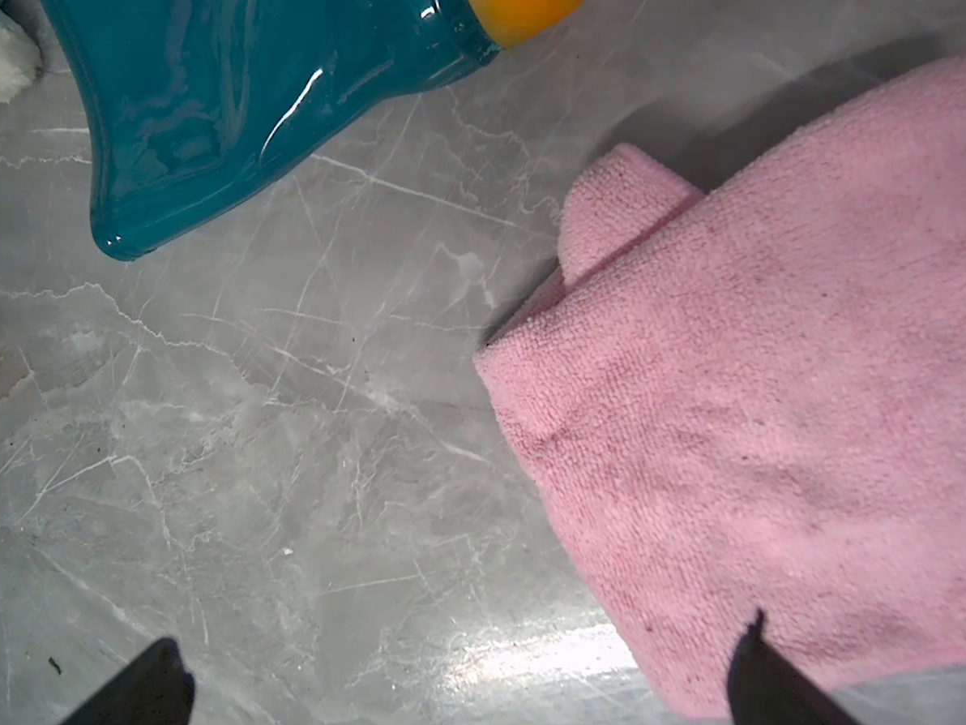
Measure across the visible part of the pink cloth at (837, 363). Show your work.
Actual size ~ 16.2 cm
Opposite edges: (780, 145), (919, 669)
Size in the image = sqrt((919 - 780)**2 + (669 - 145)**2) = 542 px
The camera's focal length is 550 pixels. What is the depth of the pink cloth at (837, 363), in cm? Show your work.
Depth = focal length * actual size / size in the image = 550 * 16.2 / 542 = 16.4 cm
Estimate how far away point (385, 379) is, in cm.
26.1
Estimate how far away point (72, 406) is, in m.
0.371
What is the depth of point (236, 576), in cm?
31.5
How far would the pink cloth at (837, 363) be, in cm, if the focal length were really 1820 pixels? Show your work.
Depth = focal length * actual size / size in the image = 1820 * 16.2 / 542 = 54.4 cm
